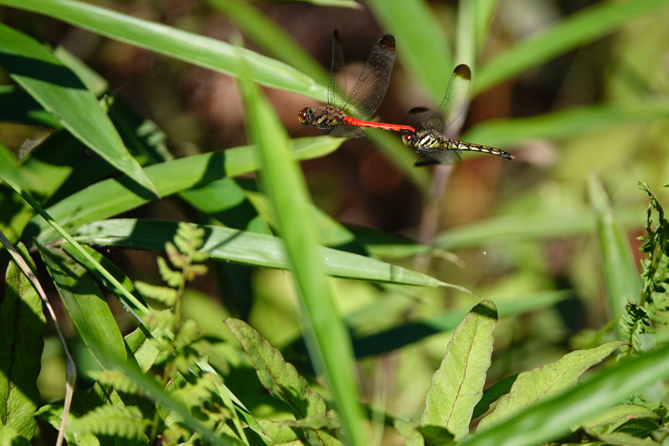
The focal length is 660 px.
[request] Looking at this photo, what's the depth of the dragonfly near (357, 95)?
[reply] 23.8 cm
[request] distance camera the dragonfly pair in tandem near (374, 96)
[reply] 23.7 cm
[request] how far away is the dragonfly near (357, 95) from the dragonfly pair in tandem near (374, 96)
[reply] 0.6 cm
